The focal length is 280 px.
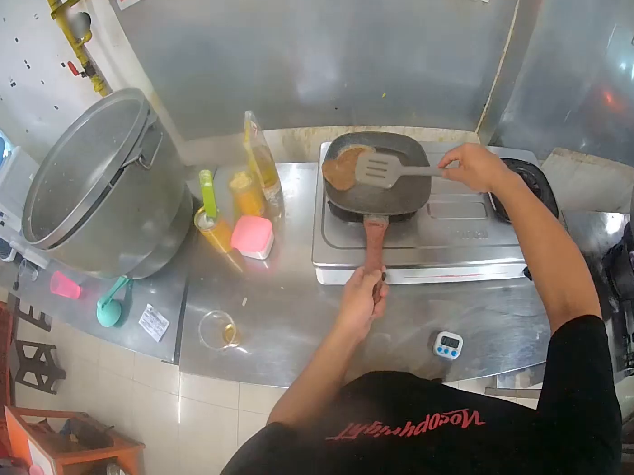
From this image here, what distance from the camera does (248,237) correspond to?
694 millimetres

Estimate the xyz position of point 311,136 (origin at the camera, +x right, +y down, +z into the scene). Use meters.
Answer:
(-0.021, -0.369, 0.970)

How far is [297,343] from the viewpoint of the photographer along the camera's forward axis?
0.640m

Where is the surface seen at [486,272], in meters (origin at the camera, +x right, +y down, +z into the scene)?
(0.438, 0.093, 0.619)

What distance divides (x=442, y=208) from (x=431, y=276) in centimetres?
16.5

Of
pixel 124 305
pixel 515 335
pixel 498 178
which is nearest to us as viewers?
pixel 498 178

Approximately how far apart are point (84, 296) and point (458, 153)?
48.39 inches

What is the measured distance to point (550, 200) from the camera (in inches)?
21.60

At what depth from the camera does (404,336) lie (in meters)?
0.599

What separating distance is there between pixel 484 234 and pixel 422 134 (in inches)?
18.93

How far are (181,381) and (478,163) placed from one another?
167.9 centimetres

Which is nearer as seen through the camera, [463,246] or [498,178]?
[498,178]

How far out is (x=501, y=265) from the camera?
2.024 ft

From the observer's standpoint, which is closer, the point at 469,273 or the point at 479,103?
the point at 469,273

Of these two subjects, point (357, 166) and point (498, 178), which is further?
point (357, 166)

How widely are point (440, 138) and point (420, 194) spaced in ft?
1.558

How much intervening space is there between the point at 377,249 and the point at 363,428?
347 millimetres

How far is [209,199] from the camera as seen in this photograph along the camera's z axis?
0.617 meters

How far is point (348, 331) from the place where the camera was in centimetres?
42.6

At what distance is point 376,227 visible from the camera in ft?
1.799

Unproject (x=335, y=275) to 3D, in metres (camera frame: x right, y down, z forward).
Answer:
(0.043, 0.090, 0.652)

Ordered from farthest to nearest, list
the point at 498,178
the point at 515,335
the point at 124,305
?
the point at 124,305 > the point at 515,335 > the point at 498,178

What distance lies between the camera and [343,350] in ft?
1.374
